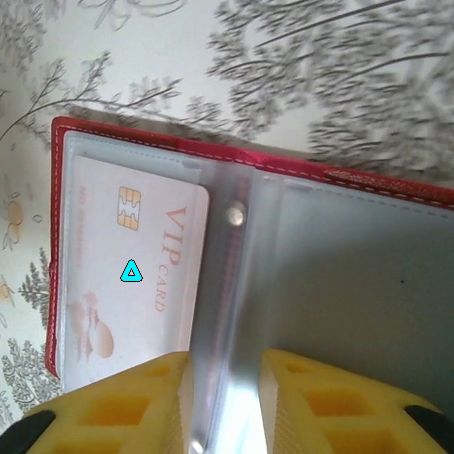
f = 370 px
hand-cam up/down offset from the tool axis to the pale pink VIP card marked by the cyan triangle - up: 8mm
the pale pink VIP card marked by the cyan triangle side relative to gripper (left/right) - left
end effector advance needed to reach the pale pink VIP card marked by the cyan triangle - 34mm
